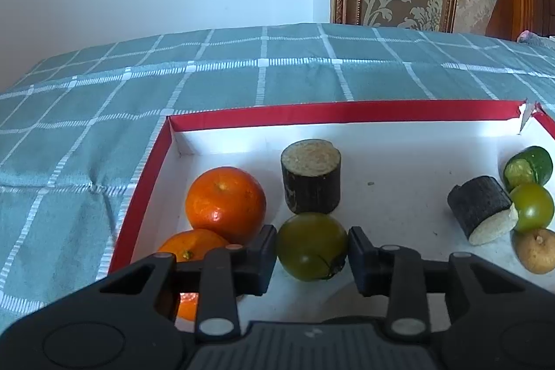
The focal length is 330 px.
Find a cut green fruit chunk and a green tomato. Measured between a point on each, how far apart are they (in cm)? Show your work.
Cut green fruit chunk: pixel (532, 166), depth ≈ 19.2 cm
Green tomato: pixel (310, 247), depth ≈ 13.2 cm
Gap across the image ≈ 15.7 cm
Depth gap = 19.2 - 13.2 = 6.0 cm
Distance = sqrt(gap across the image^2 + depth gap^2) = sqrt(15.7^2 + 6.0^2) = 16.8 cm
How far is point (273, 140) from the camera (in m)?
0.240
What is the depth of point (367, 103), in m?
0.240
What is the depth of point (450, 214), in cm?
19.6
